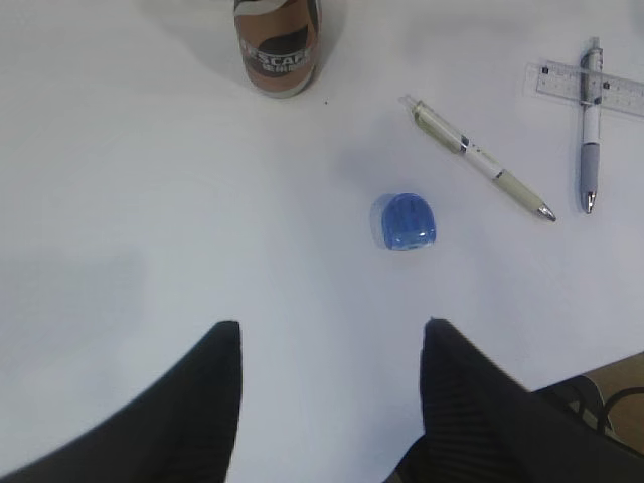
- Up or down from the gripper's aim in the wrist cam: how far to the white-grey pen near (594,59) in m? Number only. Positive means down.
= -0.053
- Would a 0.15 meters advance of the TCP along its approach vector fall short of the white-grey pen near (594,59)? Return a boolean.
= True
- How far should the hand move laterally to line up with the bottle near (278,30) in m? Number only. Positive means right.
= -0.031
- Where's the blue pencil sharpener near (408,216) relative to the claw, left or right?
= right
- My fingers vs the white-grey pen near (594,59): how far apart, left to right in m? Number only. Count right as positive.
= 0.212
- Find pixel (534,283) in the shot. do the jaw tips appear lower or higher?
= Lower
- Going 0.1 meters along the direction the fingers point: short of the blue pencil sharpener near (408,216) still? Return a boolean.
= True
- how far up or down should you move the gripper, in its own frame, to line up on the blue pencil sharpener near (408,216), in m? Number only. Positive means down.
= 0.050
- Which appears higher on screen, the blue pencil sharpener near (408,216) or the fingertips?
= The blue pencil sharpener near (408,216)
